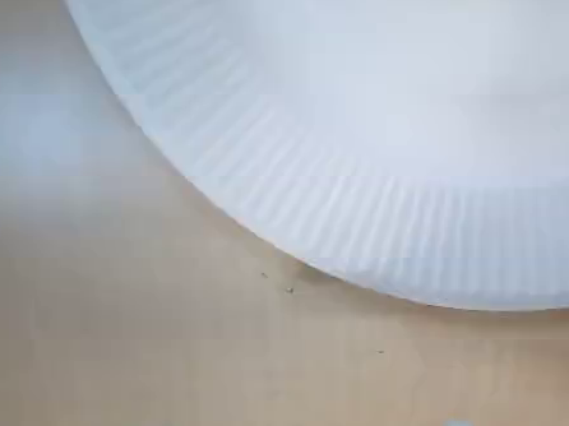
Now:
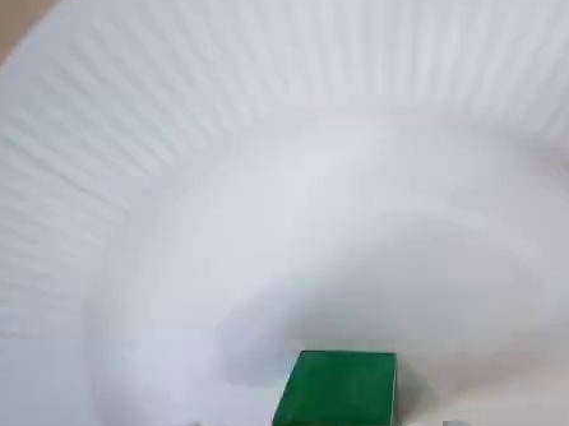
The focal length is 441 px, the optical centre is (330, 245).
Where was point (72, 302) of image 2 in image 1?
out of view
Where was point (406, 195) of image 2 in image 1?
out of view
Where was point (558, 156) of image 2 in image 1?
out of view
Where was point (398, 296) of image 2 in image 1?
out of view
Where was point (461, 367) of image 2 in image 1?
out of view
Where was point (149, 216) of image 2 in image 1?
out of view
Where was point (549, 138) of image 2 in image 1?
out of view
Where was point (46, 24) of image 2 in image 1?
out of view
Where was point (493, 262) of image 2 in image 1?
out of view
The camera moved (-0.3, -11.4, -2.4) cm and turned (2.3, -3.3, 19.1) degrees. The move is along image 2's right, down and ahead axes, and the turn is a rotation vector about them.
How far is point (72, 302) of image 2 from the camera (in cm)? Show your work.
Match in image 1: out of view, so can't triangulate
Estimated depth ≈ 10.4 cm
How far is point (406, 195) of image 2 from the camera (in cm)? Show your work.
Match in image 1: out of view, so can't triangulate
Estimated depth ≈ 9.1 cm
